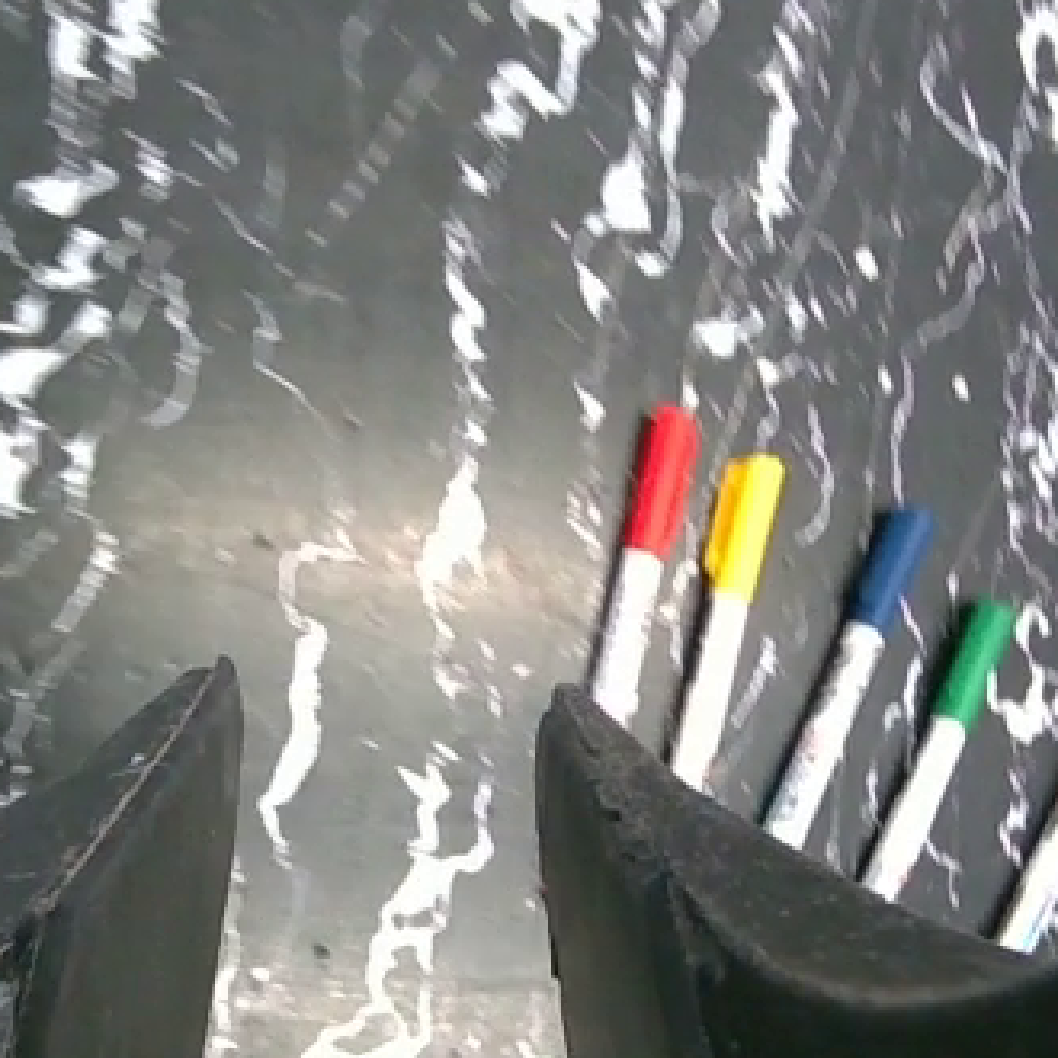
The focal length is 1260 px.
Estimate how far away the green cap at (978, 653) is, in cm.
38.2
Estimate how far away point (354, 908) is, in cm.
33.2
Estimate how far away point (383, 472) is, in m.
0.341
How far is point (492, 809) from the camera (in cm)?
34.2
